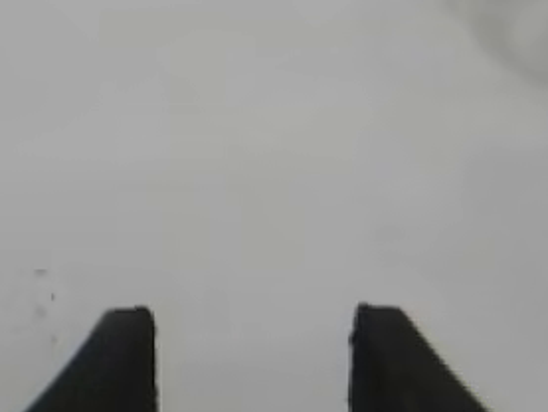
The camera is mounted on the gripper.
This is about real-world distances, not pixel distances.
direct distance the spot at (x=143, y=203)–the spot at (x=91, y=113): 4.7 centimetres.
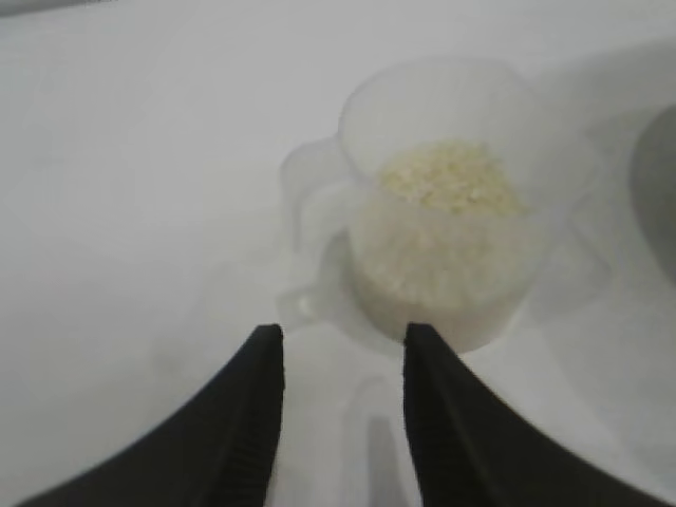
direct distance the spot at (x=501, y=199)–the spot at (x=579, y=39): 19.9 centimetres.
